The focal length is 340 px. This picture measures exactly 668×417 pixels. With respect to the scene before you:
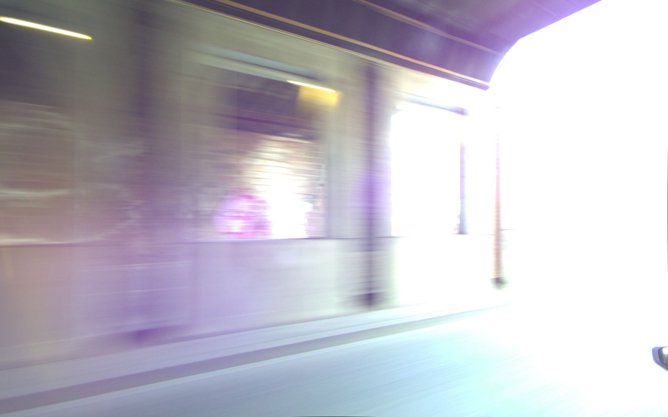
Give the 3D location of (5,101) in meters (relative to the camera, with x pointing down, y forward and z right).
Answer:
(-2.44, 7.95, -7.69)

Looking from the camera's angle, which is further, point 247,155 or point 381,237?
point 247,155

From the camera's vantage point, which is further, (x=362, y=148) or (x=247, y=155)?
(x=247, y=155)

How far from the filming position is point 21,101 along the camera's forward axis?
315 inches

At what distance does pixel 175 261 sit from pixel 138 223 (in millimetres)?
571

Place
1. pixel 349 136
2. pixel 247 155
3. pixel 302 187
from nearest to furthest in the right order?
pixel 349 136 < pixel 247 155 < pixel 302 187

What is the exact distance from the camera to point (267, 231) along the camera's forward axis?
11088 millimetres

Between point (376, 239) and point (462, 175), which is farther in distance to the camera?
point (462, 175)

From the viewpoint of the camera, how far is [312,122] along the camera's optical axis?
213 inches

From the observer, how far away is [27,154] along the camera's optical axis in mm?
8105

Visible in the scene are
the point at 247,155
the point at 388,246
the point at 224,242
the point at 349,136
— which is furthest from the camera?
the point at 247,155

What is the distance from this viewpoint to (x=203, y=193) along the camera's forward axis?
13.5 feet

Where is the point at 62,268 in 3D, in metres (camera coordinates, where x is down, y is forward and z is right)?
(0.56, 3.43, -2.75)

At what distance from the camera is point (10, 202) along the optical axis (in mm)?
7953

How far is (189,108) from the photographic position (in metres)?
4.03

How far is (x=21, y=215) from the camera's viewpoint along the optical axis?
807cm

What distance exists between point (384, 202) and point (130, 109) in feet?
12.0

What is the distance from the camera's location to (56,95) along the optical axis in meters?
3.39

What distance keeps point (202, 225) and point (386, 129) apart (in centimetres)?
315

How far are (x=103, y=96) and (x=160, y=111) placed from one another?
583mm

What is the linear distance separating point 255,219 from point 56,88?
7.58 m

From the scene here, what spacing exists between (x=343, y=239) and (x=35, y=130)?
8.24 metres

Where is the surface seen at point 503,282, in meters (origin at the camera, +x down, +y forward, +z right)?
(1.42, 7.09, 3.46)
